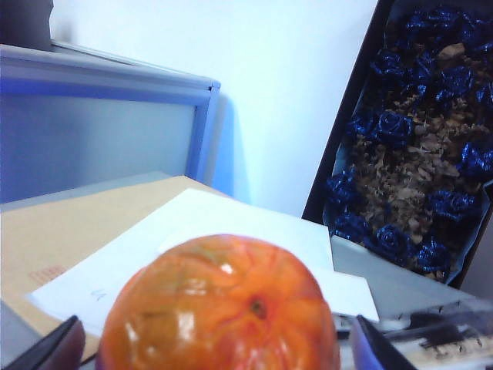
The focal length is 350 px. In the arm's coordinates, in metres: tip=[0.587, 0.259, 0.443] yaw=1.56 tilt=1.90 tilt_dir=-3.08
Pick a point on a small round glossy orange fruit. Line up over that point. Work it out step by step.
Small round glossy orange fruit: pixel (219, 305)
Where the gripper would land: (217, 322)
Gap right in the image ≈ 0.000 m
Gap up in the image ≈ 0.006 m
Image right, in the arm's axes = (cos(yaw), sin(yaw)) = (cos(1.56), sin(1.56)) = (0.011, 1.000)
Image up, in the arm's axes = (-sin(yaw), cos(yaw)) = (-1.000, 0.011)
Move = gap right × image right + gap up × image up = 0.000 × (0.011, 1.000) + 0.006 × (-1.000, 0.011) = (-0.006, 0.000) m
Goal = tip + move = (0.587, 0.259) + (-0.006, 0.000) = (0.581, 0.259) m
Distance to move = √((-0.006)² + 0.000²) = 0.006 m
Already lined up (within 0.02 m)? 0.006 < 0.02, so yes
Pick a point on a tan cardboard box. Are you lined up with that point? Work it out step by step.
Tan cardboard box: pixel (84, 223)
Where the gripper would land: (217, 322)
Gap right in the image ≈ -0.106 m
Gap up in the image ≈ 0.157 m
Image right, in the arm's axes = (cos(yaw), sin(yaw)) = (cos(1.56), sin(1.56)) = (0.011, 1.000)
Image up, in the arm's axes = (-sin(yaw), cos(yaw)) = (-1.000, 0.011)
Move = gap right × image right + gap up × image up = -0.106 × (0.011, 1.000) + 0.157 × (-1.000, 0.011) = (-0.158, -0.104) m
Goal = tip + move = (0.587, 0.259) + (-0.158, -0.104) = (0.429, 0.155) m
Distance to move = √((-0.158)² + (-0.104)²) = 0.189 m
Lined up (within 0.02 m)? 0.189 ≥ 0.02, so no
